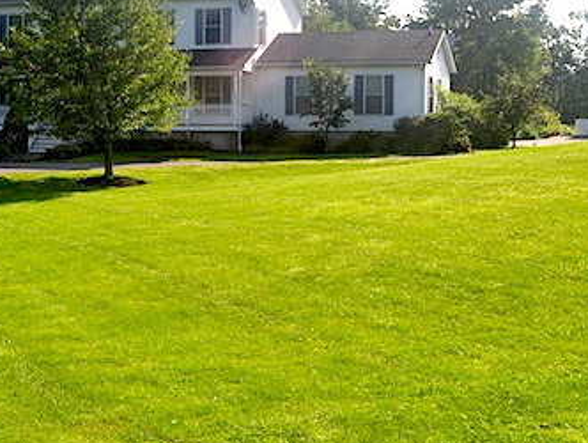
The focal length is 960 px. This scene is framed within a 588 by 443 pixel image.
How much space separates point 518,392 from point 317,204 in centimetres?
984

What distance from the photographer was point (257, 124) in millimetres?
41382

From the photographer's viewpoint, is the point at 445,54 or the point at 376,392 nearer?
the point at 376,392

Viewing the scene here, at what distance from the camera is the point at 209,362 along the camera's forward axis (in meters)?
8.88

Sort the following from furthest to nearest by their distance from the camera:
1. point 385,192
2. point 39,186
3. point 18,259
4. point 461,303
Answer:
1. point 39,186
2. point 385,192
3. point 18,259
4. point 461,303

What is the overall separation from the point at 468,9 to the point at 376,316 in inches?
2641

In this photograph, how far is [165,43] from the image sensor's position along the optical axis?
91.1ft

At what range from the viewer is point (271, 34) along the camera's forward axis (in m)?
44.7

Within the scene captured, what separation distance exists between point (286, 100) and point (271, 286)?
102 feet

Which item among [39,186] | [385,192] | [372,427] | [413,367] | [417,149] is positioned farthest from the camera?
[417,149]

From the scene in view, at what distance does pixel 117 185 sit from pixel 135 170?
3.23 m

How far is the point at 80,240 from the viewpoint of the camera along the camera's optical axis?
15928 millimetres

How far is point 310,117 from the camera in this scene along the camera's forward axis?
136 feet

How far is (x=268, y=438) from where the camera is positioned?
7.05 m

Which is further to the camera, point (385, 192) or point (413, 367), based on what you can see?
point (385, 192)

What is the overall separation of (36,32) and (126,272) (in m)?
17.8

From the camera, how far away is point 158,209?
765 inches

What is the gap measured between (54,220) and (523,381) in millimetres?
12541

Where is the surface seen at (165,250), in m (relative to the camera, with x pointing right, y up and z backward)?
(-1.92, -0.44, -14.33)

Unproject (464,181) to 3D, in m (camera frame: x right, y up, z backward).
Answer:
(3.21, 0.77, -18.59)

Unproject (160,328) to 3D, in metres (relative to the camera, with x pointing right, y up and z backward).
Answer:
(-1.40, -1.12, -10.10)

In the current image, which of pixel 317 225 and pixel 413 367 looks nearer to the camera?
pixel 413 367

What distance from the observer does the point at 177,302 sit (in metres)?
11.1
